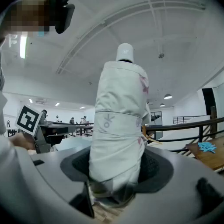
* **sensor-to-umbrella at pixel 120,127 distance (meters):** 0.072
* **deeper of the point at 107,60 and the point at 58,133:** point at 107,60
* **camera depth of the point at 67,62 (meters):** 2.029
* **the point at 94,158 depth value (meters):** 0.069
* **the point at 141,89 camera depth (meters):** 0.080
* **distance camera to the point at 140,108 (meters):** 0.080
